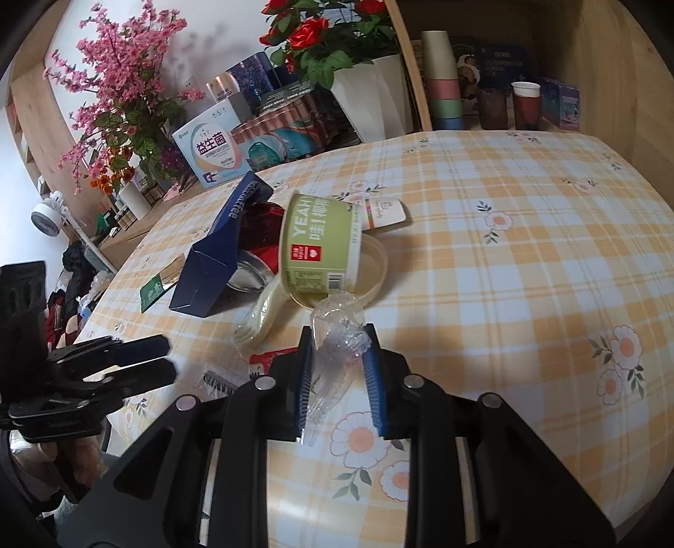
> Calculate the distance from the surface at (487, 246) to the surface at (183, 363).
325 millimeters
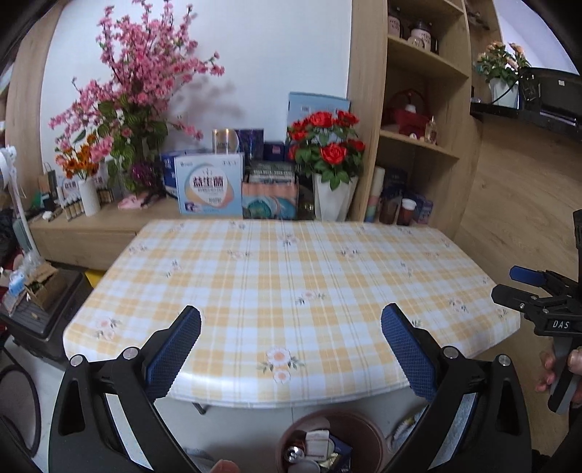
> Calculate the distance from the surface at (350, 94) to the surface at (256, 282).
911 millimeters
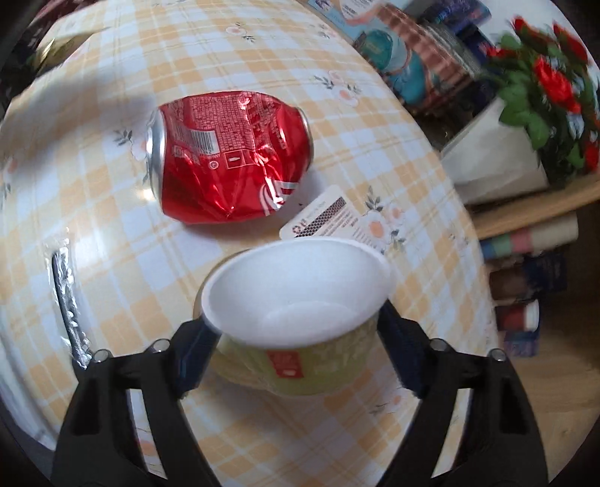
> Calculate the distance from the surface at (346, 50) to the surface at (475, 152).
279 millimeters
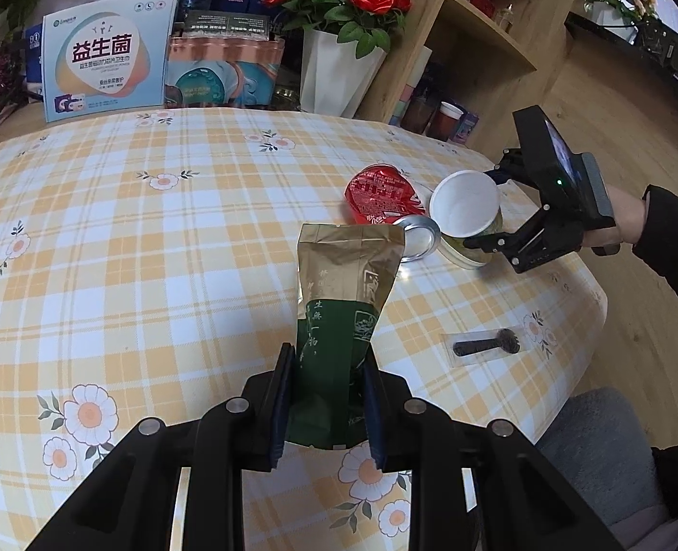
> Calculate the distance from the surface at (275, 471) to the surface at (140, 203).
248 millimeters
